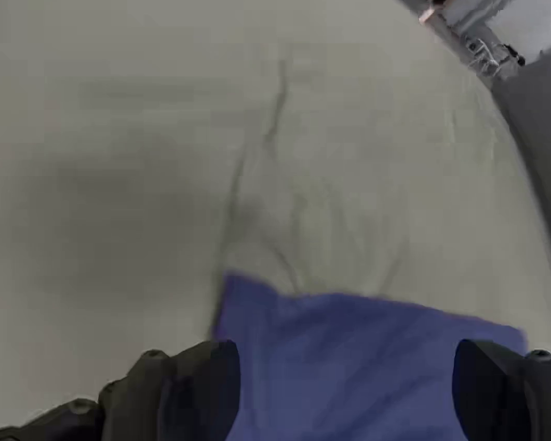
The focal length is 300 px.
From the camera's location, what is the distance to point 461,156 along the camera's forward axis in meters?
0.53

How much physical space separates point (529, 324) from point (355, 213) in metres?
0.58

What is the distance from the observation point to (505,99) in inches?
41.48

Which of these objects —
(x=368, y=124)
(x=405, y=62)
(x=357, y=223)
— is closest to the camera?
(x=357, y=223)

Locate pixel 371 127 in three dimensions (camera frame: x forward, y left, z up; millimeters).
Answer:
(379, -129, 130)

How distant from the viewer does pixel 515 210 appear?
0.67 m

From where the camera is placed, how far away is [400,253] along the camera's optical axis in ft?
1.05

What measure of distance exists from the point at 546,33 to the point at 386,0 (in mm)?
8534

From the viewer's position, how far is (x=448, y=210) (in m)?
0.41

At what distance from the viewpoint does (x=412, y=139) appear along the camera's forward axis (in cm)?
43.0

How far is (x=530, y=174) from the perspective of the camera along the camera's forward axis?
34.46 inches

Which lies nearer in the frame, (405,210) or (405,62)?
(405,210)

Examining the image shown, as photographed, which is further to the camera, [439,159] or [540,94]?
[540,94]

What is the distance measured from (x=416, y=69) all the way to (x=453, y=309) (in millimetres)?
552

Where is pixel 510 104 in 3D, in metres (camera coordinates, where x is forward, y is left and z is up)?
(1.022, -1.091, 0.565)

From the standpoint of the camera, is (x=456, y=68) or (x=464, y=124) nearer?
(x=464, y=124)

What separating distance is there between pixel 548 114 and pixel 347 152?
123.0 cm

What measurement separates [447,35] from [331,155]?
562.0 centimetres

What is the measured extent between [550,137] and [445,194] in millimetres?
964

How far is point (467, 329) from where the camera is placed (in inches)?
13.04

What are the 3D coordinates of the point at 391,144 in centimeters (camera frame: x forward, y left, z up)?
(39.0, -16.3, 11.0)

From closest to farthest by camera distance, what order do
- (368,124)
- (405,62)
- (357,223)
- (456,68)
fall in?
1. (357,223)
2. (368,124)
3. (405,62)
4. (456,68)

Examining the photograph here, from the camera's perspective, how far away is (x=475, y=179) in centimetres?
53.2
